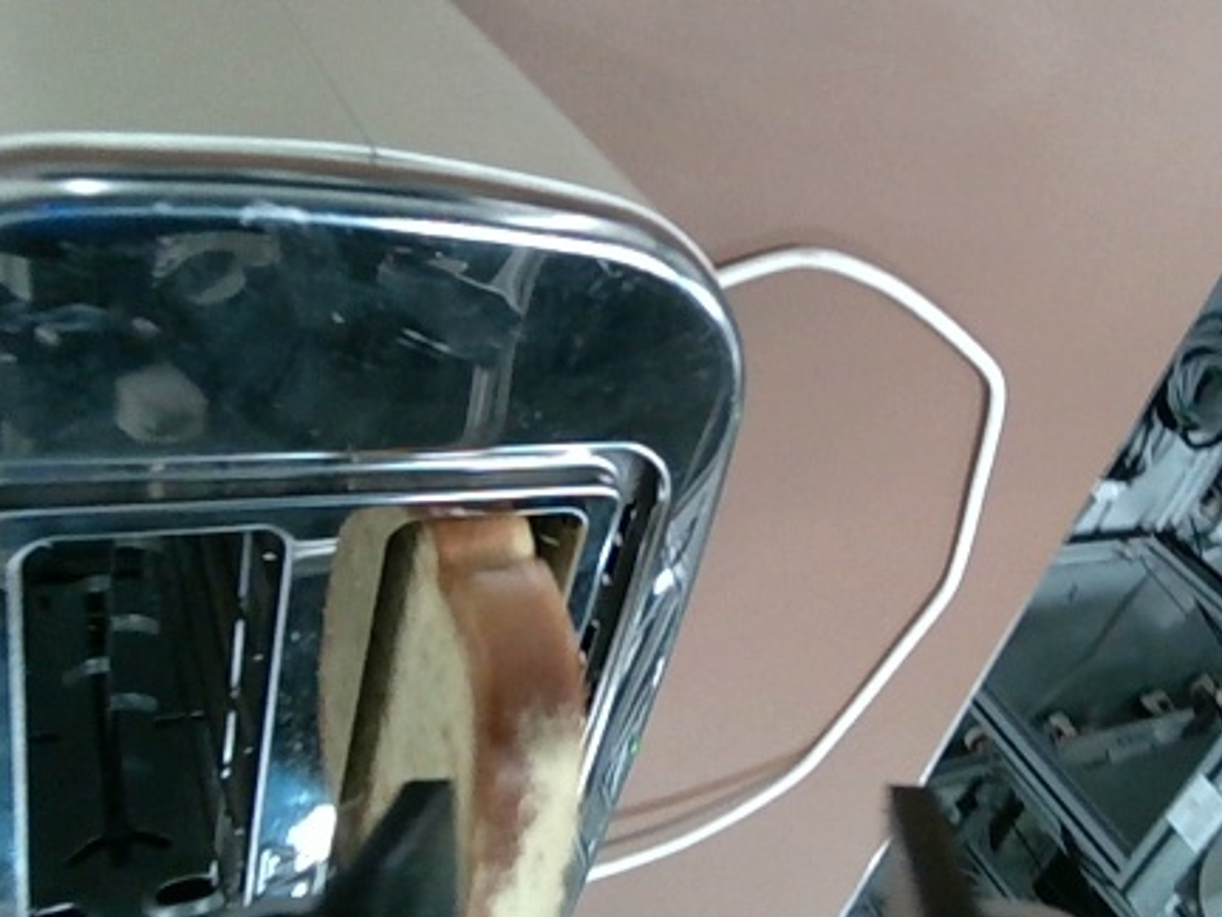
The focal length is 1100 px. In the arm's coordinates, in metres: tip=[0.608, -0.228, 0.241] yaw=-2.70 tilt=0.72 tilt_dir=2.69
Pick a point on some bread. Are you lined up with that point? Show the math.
Bread: pixel (476, 788)
Where the gripper would land, going straight down: (593, 687)
Offset right in the picture ≈ -0.023 m
Offset up in the picture ≈ -0.007 m
Picture right, in the arm's axes = (cos(yaw), sin(yaw)) = (cos(-2.70), sin(-2.70)) = (-0.904, -0.427)
Picture up, in the arm's axes = (-sin(yaw), cos(yaw)) = (0.427, -0.904)
Move = offset right × picture right + offset up × picture up = -0.023 × (-0.904, -0.427) + (-0.007) × (0.427, -0.904) = (0.018, 0.016) m
Target = tip + move = (0.608, -0.228) + (0.018, 0.016) = (0.626, -0.212) m
Distance to move = √(0.018² + 0.016²) = 0.024 m
Lined up (within 0.02 m)? 0.024 ≥ 0.02, so no
